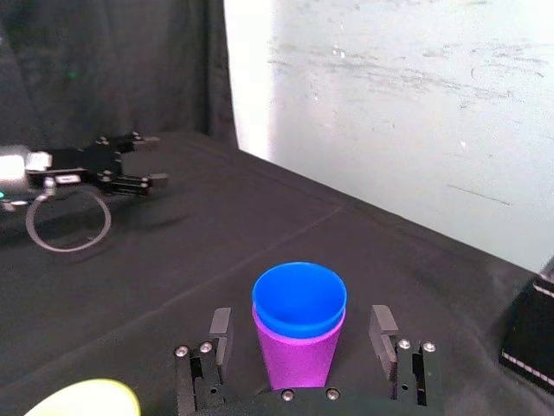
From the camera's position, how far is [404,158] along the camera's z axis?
756 mm

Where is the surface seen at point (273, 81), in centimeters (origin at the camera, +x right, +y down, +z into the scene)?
(-1.9, -39.1, 101.1)

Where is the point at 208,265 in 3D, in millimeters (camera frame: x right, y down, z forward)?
(-86, 62, 407)

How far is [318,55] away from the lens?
853mm

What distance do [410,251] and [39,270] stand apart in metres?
0.449

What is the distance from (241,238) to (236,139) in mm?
657

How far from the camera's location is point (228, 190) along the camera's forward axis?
1.912 ft

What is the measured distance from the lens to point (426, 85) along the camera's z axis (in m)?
0.666

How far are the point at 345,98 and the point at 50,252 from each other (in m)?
0.688

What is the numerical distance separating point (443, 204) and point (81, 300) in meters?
0.672

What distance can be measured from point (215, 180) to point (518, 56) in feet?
1.768

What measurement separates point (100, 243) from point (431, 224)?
0.652 meters

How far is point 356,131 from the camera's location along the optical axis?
0.835 m

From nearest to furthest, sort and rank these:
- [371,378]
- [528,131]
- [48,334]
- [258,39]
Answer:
[371,378] → [48,334] → [528,131] → [258,39]

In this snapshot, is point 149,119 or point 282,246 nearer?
point 282,246

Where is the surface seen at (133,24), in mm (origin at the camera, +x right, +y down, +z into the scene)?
(-330, -424, 759)

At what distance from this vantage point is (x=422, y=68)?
661mm

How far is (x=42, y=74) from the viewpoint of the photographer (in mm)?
683

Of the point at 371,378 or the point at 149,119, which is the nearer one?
the point at 371,378

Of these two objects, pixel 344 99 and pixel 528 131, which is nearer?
pixel 528 131

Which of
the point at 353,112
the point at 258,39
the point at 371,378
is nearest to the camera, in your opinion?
the point at 371,378

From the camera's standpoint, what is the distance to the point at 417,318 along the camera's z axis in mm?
328

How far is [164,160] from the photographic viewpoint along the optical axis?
0.710 m
